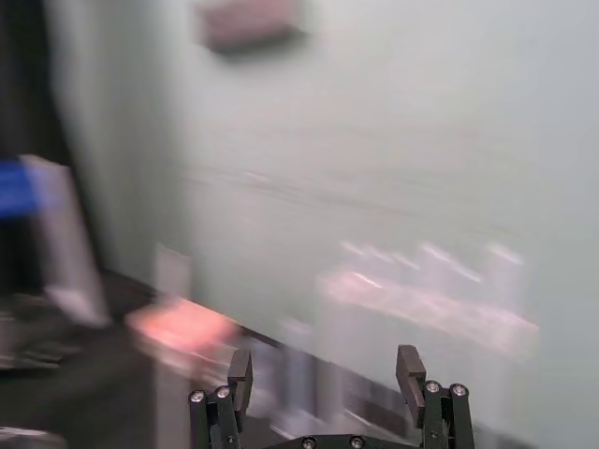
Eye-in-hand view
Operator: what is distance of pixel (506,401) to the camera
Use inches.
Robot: 25.0 in
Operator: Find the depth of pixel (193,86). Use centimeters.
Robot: 92.9 cm
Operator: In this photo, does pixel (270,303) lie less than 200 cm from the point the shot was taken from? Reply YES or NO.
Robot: YES
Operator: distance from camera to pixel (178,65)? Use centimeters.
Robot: 94.3 cm
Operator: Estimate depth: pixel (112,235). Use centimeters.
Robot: 145.1 cm
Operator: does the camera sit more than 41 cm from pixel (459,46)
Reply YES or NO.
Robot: YES
